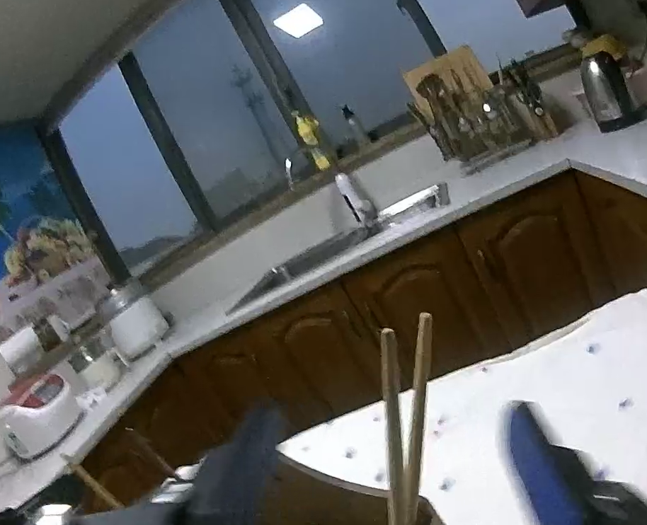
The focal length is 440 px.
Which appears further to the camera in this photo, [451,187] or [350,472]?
[451,187]

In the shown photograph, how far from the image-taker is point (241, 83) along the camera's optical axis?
188.8 centimetres

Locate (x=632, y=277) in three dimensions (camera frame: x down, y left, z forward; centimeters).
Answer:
(2.6, -74.6, 86.5)

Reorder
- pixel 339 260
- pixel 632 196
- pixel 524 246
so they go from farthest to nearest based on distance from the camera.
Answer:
1. pixel 339 260
2. pixel 524 246
3. pixel 632 196

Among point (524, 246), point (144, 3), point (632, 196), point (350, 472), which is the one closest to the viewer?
point (350, 472)

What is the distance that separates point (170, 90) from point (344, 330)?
1.519 meters

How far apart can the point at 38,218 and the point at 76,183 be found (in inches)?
13.72

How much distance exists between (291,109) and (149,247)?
3.457 feet

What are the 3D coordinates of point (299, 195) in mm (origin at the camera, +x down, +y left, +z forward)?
(-274, 103, 1776)

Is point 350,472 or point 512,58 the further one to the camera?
point 512,58

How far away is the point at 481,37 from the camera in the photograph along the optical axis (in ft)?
5.237

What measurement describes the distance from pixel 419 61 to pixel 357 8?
0.375 meters

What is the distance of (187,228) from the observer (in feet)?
7.031

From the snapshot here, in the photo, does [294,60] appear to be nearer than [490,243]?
No

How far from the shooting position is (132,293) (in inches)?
68.83

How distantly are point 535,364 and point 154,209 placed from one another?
2110 millimetres

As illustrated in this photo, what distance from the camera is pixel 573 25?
57.61 inches

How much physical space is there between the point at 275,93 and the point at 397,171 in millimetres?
691

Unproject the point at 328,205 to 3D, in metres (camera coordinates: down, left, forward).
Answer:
(-0.231, -0.019, 1.759)

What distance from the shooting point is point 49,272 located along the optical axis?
6.084ft

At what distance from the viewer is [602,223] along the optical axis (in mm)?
967

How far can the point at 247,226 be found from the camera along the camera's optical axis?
1.871 meters

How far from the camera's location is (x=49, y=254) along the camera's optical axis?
190.0 cm
